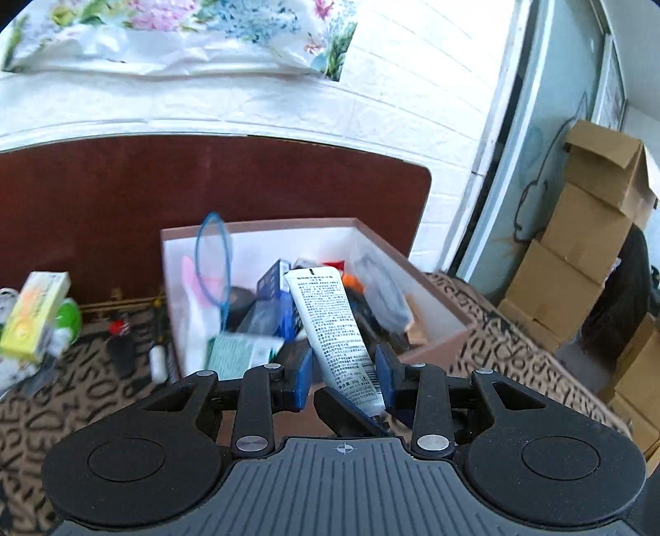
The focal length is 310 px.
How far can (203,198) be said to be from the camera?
1.152 ft

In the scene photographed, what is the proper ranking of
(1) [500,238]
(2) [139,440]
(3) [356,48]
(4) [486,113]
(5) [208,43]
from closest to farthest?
1. (2) [139,440]
2. (5) [208,43]
3. (3) [356,48]
4. (4) [486,113]
5. (1) [500,238]

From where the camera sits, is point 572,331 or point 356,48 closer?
point 356,48

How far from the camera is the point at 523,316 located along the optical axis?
3.599 feet

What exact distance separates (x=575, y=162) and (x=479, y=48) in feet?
2.265

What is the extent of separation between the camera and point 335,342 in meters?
0.157

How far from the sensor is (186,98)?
0.293m

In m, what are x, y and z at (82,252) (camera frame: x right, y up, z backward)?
(-0.328, 0.036, -0.286)

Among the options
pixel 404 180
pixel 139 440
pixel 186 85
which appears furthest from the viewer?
pixel 404 180

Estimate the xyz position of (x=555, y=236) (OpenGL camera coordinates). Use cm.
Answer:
(81.1, 16.8, -96.1)

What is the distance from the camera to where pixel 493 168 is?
72.3 cm

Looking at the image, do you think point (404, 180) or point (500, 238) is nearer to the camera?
point (404, 180)

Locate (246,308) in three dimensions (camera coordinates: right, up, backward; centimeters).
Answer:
(-10.6, -3.1, -33.4)

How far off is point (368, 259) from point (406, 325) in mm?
120

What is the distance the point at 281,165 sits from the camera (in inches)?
15.19

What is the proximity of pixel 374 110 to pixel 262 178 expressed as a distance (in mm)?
227

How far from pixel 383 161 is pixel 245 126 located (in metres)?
0.225

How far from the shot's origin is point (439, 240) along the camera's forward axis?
75.7 cm

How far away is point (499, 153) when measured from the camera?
0.702 m

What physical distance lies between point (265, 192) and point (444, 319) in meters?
0.283

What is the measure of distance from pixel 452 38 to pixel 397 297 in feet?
1.719

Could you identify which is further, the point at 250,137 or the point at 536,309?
the point at 536,309

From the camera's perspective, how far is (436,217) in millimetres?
698
